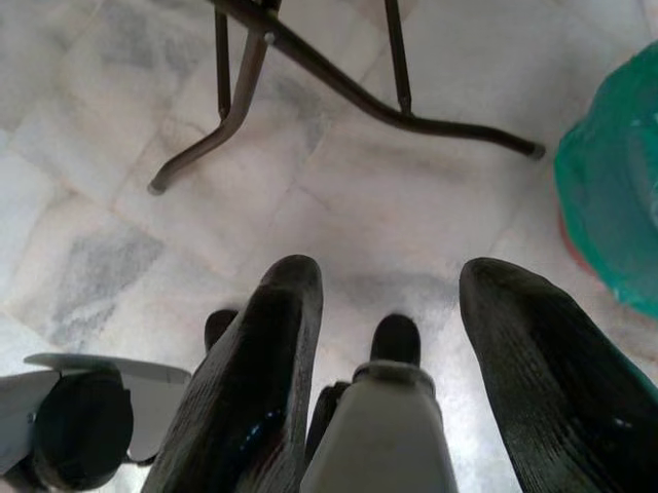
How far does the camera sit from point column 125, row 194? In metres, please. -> 0.744 m
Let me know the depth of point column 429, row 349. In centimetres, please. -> 62.6 cm
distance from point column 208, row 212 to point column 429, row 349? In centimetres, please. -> 42.6 cm
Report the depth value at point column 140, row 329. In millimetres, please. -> 701 mm
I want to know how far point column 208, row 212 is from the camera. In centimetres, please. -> 71.1 cm
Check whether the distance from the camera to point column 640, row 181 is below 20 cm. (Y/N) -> N
